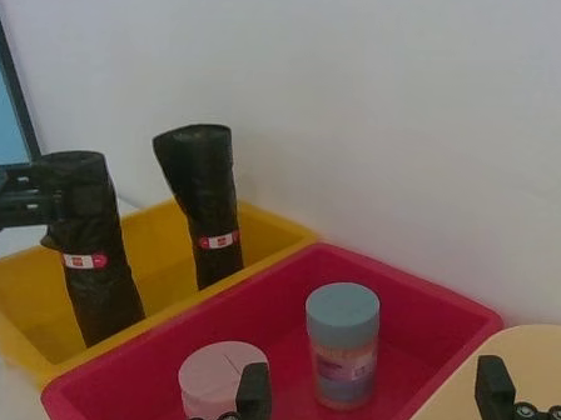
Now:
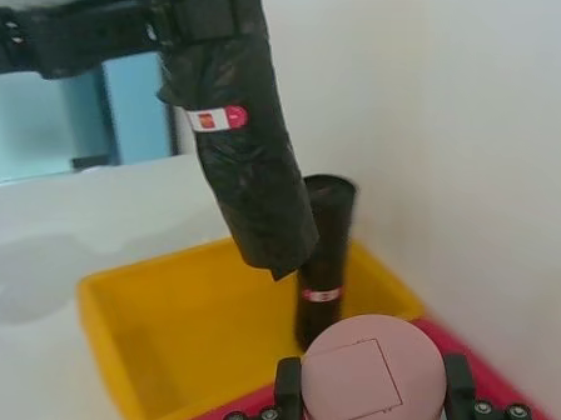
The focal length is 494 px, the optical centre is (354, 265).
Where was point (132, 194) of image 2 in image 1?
hidden
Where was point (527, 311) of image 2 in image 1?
[403, 197]
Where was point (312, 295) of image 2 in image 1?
[209, 242]
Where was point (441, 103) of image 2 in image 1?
[287, 33]
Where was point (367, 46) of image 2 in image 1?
[213, 6]
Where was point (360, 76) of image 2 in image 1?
[212, 37]
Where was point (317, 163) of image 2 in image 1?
hidden
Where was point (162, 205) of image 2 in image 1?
hidden
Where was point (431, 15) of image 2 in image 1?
out of view
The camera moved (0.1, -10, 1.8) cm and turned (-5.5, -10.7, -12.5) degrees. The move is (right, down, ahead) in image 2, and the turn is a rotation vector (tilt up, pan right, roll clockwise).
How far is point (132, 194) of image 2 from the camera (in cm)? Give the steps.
Same point in image 1: hidden, so can't triangulate
Depth ~ 60.8 cm
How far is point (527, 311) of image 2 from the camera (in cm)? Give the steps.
Same point in image 1: (403, 197)
Lens distortion: small
Corrected for the turn = (403, 197) rotated by (5.5, 10.7, 12.5) degrees = (520, 168)
Disparity in y = 168 - 311 = -143 px
Pixels from centre = 168 - 265 = -97 px
Depth = (focal length * move down - pixels from centre * move ahead) / disparity = (494 * (-10) - (-97) * 1.8) / (-143) = (-4940 - (-174.6)) / (-143) = -4765.4 / (-143) = 33.3 cm
